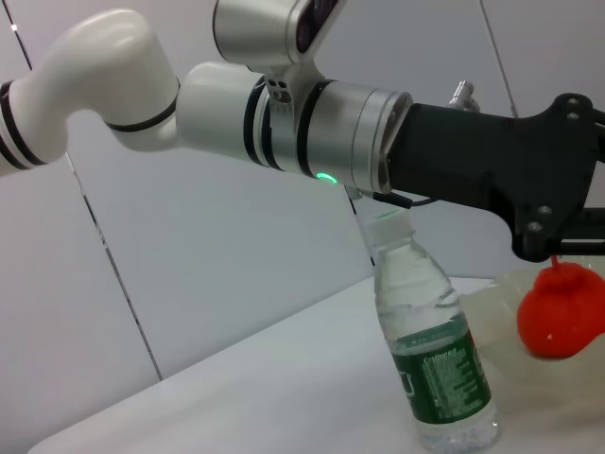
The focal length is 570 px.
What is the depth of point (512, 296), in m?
0.57
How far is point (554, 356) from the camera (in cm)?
49.3
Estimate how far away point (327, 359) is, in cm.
69.4
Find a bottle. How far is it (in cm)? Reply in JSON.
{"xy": [421, 316], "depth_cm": 39.9}
